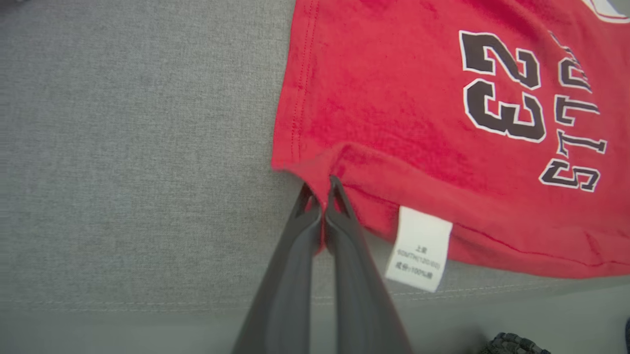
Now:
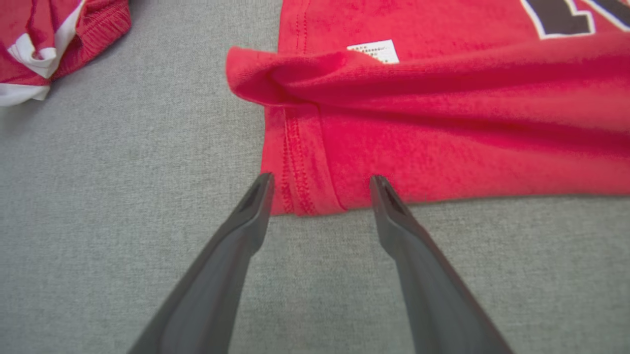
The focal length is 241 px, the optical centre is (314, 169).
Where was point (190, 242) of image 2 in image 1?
[202, 163]
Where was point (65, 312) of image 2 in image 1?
[59, 215]
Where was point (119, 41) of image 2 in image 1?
out of view
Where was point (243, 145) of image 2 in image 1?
[254, 93]
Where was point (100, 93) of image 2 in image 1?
[101, 12]
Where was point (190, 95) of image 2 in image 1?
[206, 40]
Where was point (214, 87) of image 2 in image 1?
[230, 39]
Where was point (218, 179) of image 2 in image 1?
[231, 117]
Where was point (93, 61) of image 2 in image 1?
out of view
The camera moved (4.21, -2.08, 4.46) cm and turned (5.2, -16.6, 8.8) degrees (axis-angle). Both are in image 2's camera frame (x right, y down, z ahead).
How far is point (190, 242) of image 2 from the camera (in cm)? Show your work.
Match in image 1: (202, 163)
Lens distortion: small
With the camera's turn undone = (202, 163) rotated by (-5.2, 16.6, -8.8) degrees = (280, 195)
Parallax in x = 280 - 190 = 90 px
Pixels from centre = 280 - 314 = -34 px
Depth = (focal length · move right - pixels from centre · move ahead) / parallax = (241 · 4.21 - (-34) · 4.46) / 90 = (1014.61 - (-151.64)) / 90 = 1166.25 / 90 = 13.0 cm
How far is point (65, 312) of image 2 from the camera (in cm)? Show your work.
Match in image 1: (59, 215)
Lens distortion: too large to triangulate
Estimated depth ≈ 13.2 cm
